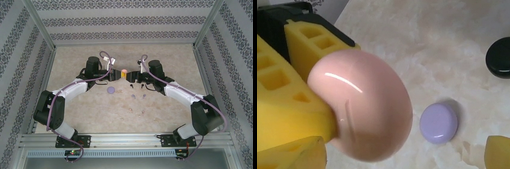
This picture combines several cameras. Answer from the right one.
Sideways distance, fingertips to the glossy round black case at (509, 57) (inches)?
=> For the glossy round black case at (509, 57): 4.5 in to the right.
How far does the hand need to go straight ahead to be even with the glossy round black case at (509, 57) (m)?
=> That'd be 0.162 m.
